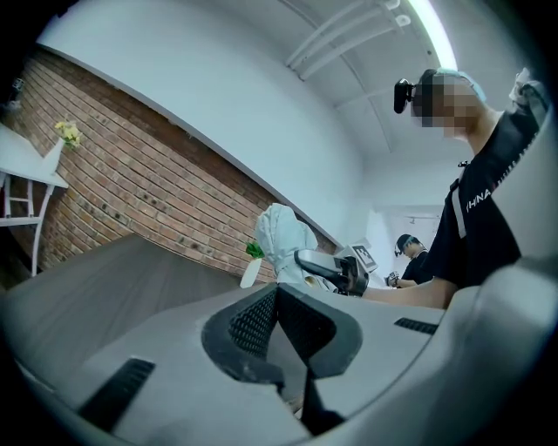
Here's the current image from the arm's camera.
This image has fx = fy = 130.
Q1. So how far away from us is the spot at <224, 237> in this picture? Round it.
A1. about 86 centimeters

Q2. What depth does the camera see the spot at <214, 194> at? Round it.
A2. about 81 centimeters

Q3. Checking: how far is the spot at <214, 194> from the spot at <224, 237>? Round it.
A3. about 29 centimeters

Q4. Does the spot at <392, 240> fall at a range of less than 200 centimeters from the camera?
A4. no

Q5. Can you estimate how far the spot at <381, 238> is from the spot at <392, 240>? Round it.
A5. about 183 centimeters

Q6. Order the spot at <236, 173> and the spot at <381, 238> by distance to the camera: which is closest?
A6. the spot at <236, 173>

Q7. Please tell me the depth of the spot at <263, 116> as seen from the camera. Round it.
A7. about 84 centimeters

